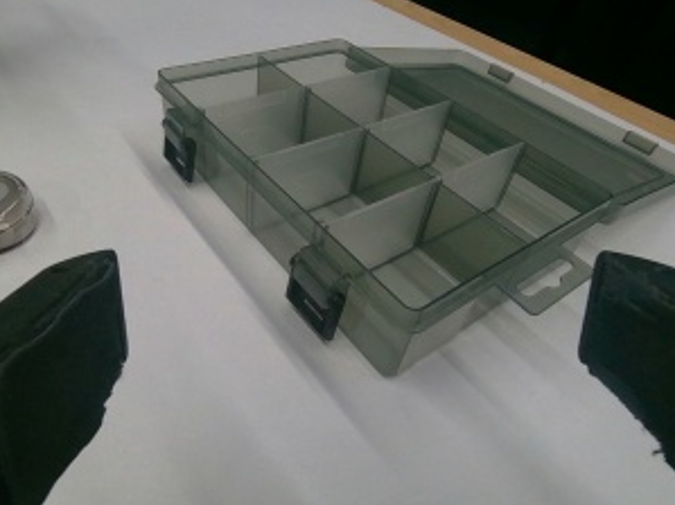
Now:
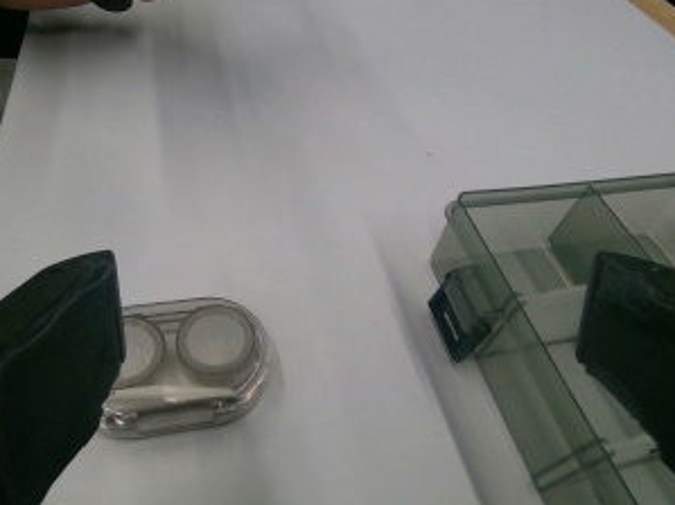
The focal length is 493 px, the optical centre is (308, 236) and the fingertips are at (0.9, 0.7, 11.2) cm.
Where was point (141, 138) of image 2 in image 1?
out of view
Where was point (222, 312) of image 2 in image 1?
out of view
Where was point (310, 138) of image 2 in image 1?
[62, 88]
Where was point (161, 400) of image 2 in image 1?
out of view
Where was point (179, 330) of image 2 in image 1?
out of view
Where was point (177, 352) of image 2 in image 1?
out of view
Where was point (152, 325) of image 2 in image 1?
out of view
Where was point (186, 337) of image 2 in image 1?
out of view
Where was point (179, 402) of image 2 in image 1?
out of view
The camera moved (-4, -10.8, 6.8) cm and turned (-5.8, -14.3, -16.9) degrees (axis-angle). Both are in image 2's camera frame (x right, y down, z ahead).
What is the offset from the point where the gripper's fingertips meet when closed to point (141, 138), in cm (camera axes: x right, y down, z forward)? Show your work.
Match in image 1: out of view, so can't triangulate
Depth ≈ 25.1 cm
Right of the camera = (x - centre x) · depth / focal length = (141 - 308) · 25.1 / 493 = -8.5 cm
Down from the camera = (y - centre y) · depth / focal length = (138 - 236) · 25.1 / 493 = -5.0 cm
From the fingertips = (right, down, depth) - fingertips = (-8.5, -5.0, 25.1) - (0.9, 0.7, 11.2) = (-9.4, -5.7, 13.9) cm
If I closed now, would that point be between the fingertips? no
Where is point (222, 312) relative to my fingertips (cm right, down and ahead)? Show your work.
Match in image 1: out of view, so can't triangulate
Depth ≈ 17.3 cm
Right of the camera = (x - centre x) · depth / focal length = (222 - 308) · 17.3 / 493 = -3.0 cm
Down from the camera = (y - centre y) · depth / focal length = (312 - 236) · 17.3 / 493 = 2.7 cm
From the fingertips = (right, down, depth) - fingertips = (-3.0, 2.7, 17.3) - (0.9, 0.7, 11.2) = (-3.9, 2.0, 6.1) cm
If I closed now, would that point be between the fingertips? no
